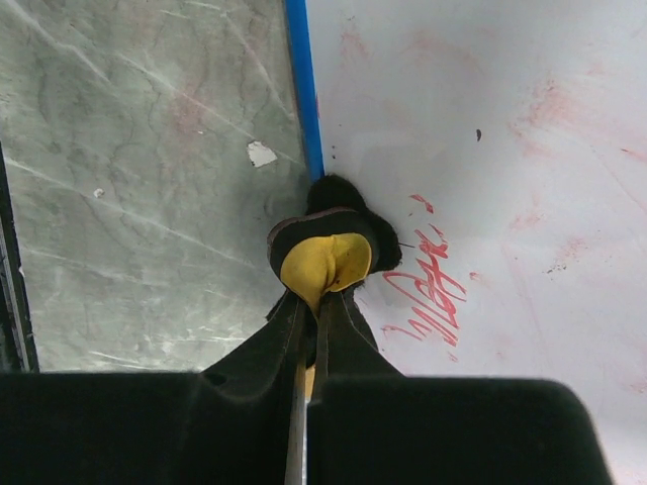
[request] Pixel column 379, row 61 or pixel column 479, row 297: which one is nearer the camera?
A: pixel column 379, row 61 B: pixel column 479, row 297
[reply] A: pixel column 379, row 61
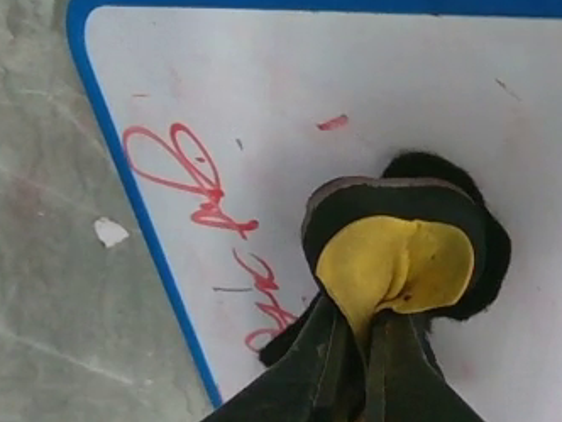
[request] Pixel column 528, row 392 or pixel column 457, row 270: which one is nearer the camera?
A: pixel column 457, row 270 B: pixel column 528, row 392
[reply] A: pixel column 457, row 270
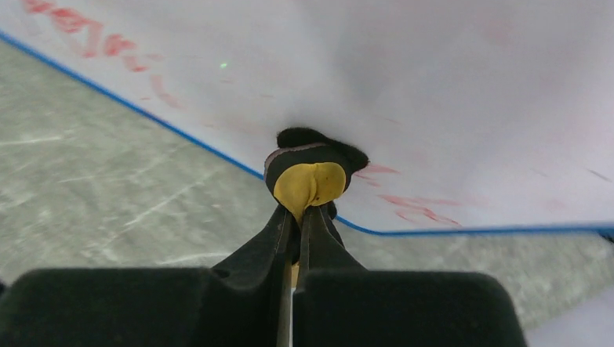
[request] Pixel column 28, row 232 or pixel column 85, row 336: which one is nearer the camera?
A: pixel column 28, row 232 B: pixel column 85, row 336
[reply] B: pixel column 85, row 336
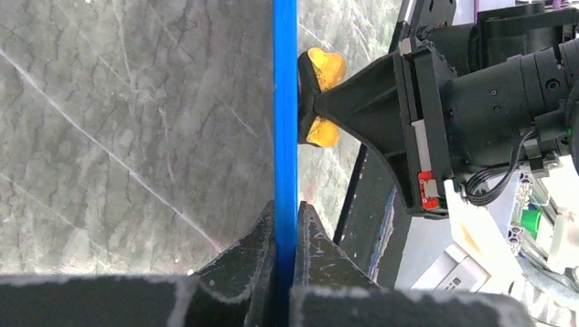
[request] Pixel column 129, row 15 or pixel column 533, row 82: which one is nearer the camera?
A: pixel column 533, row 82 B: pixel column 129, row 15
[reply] A: pixel column 533, row 82
